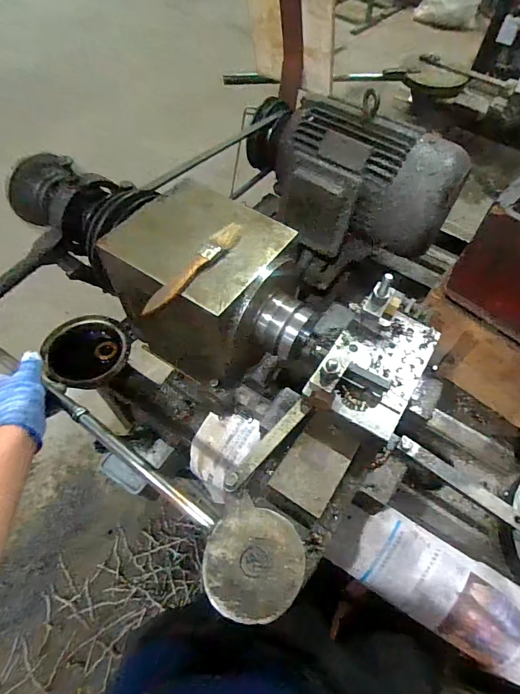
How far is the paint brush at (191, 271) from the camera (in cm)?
41.6
